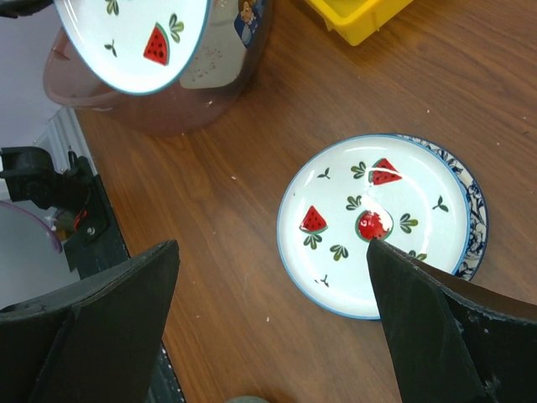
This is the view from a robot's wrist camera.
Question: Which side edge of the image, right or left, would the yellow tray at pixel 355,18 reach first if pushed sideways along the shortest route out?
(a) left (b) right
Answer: (b) right

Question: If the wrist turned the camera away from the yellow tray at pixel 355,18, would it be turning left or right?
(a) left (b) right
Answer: (a) left

